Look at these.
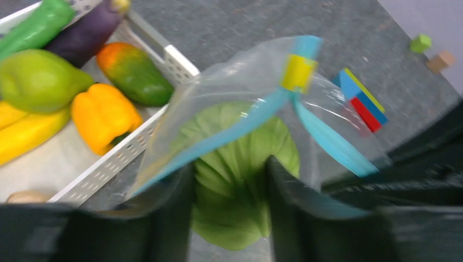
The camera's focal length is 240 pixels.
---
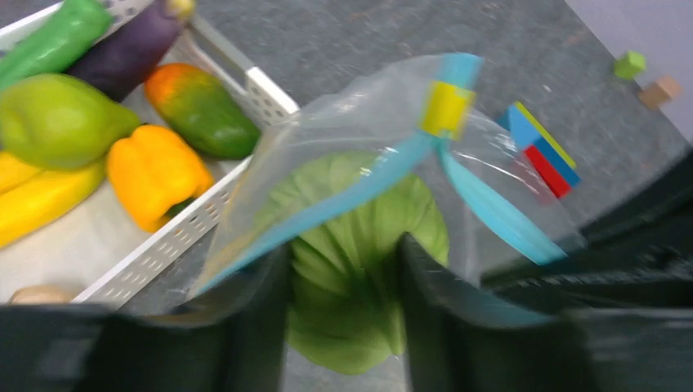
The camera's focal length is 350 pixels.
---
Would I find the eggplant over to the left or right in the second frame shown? left
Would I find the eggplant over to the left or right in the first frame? left
